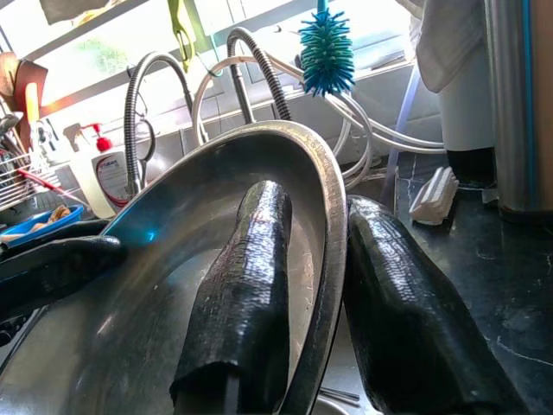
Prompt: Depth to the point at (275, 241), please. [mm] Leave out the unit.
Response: 72

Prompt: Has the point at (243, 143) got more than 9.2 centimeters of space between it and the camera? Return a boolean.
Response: true

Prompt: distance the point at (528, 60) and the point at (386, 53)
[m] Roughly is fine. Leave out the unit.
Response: 0.32

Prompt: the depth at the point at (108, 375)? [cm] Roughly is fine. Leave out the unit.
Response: 17

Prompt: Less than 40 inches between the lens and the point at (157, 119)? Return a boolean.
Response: true

